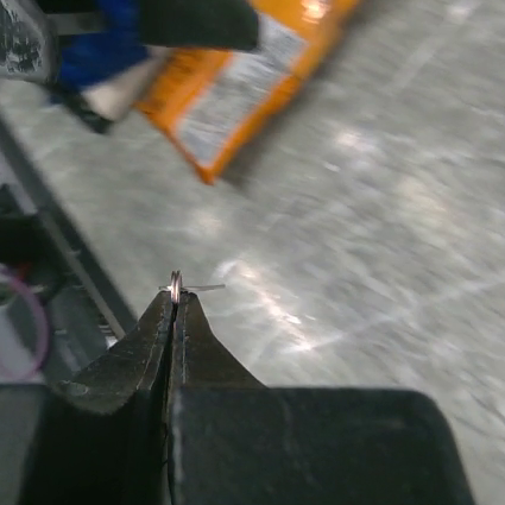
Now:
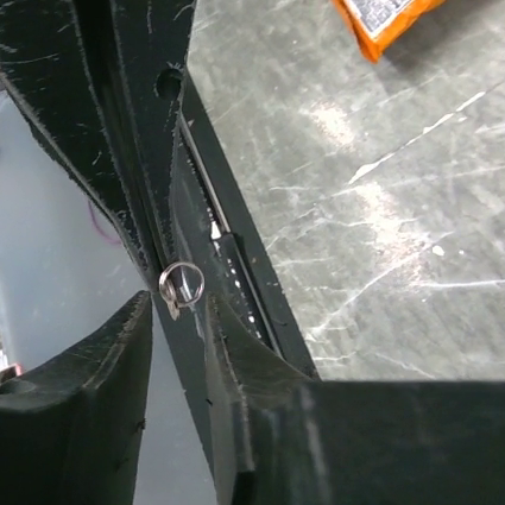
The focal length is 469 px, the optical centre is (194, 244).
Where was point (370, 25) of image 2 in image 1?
[203, 159]
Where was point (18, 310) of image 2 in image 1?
out of view
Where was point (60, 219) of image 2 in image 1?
out of view
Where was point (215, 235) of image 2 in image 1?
hidden
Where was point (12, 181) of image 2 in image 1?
out of view
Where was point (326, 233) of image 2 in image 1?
hidden
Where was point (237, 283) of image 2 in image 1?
hidden
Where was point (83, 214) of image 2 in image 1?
out of view
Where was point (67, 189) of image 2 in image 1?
out of view
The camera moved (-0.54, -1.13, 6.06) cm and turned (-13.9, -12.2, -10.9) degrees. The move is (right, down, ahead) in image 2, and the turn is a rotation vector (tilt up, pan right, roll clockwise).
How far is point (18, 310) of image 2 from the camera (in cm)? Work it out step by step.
Same point in image 1: out of view, so can't triangulate
Depth ≈ 77.0 cm
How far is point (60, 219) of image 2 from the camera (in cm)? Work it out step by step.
Same point in image 1: out of view, so can't triangulate
Depth ≈ 69.8 cm
